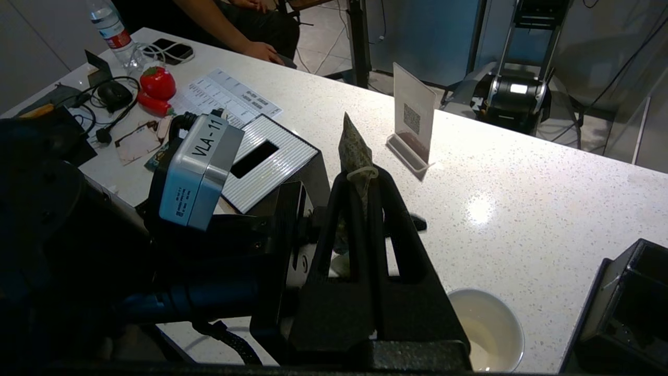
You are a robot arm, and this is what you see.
between the surface at (385,17) and the surface at (526,244) which is further from camera

The surface at (385,17).

Checking: how far is the surface at (476,125) from my camera right now?

Around 63.9 cm.

Quick one: depth of the surface at (427,188)?

Around 56.8 cm.

Taking the surface at (471,306) as the reference, how far behind it is the surface at (380,37) in depth?

Around 155.6 cm.

distance from the surface at (380,37) to the surface at (427,188)?

Around 160.0 cm.

